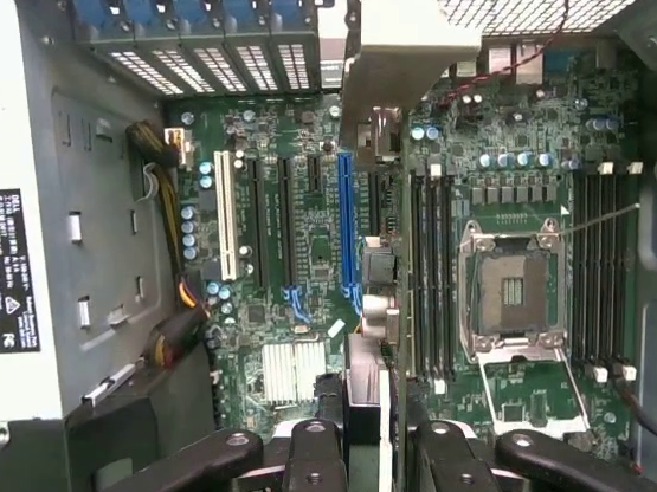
sensor-to-gpu at column 366, row 399 distance	12.1 centimeters
camera-to-pixel column 309, row 256 distance	32.6 centimeters
measured distance the motherboard at column 317, row 251 to pixel column 309, row 256	0.7 centimeters
closer to viewer pixel column 355, row 371 vs pixel column 484, row 123	pixel column 355, row 371
the motherboard at column 317, row 251 depth value	32.6 centimeters
pixel column 34, row 303 / the gpu at column 366, row 399 distance	14.1 centimeters
